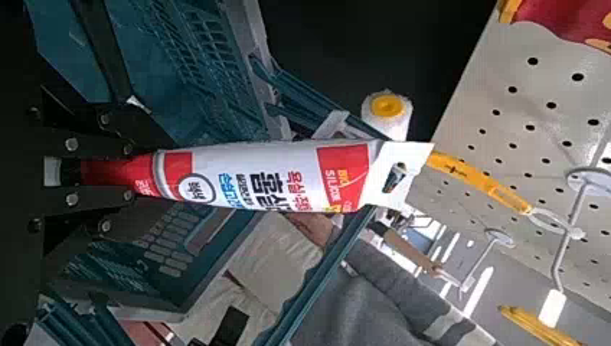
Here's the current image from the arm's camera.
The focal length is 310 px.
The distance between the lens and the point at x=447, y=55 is 26.8 centimetres.
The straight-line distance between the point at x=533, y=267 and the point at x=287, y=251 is 50.9 centimetres.
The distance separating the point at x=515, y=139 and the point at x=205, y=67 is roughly 28.7 centimetres.
